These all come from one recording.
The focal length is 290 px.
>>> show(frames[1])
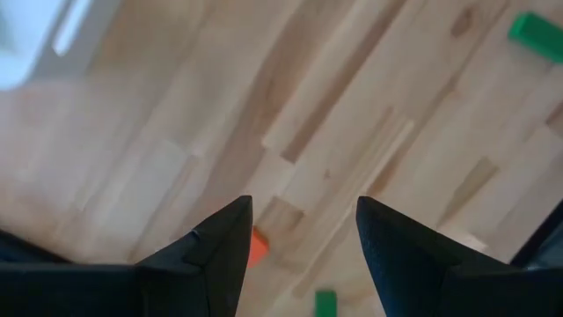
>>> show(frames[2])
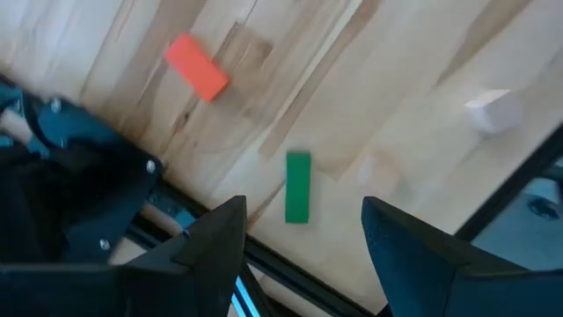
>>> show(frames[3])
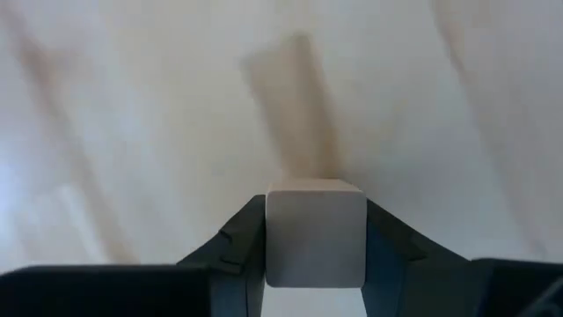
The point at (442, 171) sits 12.0 centimetres from the camera.
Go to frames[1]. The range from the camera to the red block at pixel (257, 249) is 31.3 centimetres.
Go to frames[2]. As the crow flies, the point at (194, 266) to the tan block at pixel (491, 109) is 29.1 centimetres.
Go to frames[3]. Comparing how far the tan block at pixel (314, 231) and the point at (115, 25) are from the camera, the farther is the point at (115, 25).
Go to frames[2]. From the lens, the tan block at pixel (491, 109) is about 25.4 centimetres away.
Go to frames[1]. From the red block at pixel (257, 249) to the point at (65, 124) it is 23.0 centimetres.
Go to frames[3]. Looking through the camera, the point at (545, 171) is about 11.7 centimetres away.
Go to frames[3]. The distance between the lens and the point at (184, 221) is 12.9 centimetres.
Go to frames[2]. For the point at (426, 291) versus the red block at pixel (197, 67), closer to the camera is the point at (426, 291).
